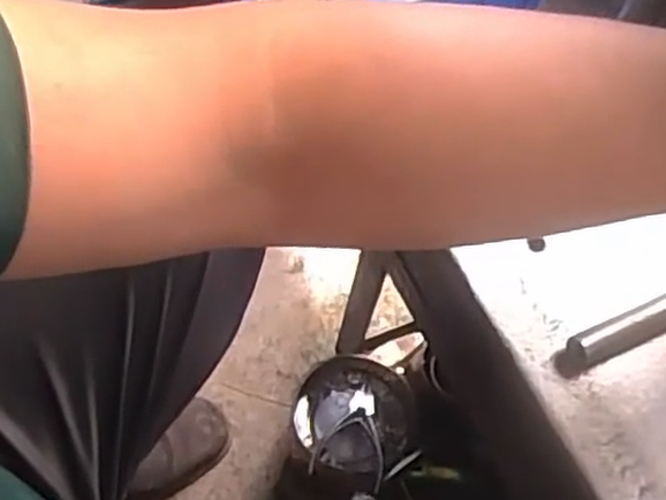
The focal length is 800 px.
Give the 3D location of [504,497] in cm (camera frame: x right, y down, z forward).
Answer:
(19.0, 27.4, 88.6)

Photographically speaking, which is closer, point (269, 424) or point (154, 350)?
point (154, 350)

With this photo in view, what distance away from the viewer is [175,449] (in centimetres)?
86.8

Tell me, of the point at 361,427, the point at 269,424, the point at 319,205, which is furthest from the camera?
the point at 269,424

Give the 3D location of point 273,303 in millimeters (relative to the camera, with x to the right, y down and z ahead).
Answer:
(-77, 69, 1023)

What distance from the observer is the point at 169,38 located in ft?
0.91

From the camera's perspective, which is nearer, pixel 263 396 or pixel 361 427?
pixel 361 427

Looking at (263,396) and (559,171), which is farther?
(263,396)

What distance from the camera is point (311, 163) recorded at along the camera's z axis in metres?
0.29

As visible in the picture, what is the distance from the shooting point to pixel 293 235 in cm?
31.7

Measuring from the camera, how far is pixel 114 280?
53.7cm

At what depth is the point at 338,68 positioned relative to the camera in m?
0.27

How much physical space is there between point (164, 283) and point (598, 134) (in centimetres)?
33.8

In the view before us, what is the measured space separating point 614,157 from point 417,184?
0.08 meters

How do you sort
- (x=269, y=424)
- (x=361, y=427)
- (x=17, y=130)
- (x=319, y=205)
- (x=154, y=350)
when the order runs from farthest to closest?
1. (x=269, y=424)
2. (x=361, y=427)
3. (x=154, y=350)
4. (x=319, y=205)
5. (x=17, y=130)

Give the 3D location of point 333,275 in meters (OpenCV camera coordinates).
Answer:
(0.000, 0.034, 1.046)

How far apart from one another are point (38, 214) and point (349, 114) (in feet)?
0.36

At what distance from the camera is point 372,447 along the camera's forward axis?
2.614 ft

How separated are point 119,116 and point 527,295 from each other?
1.254 ft

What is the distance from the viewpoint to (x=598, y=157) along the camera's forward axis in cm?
30.7

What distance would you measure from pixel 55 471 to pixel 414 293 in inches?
12.41

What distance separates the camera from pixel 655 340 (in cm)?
55.9

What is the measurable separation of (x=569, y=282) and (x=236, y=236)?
13.32 inches
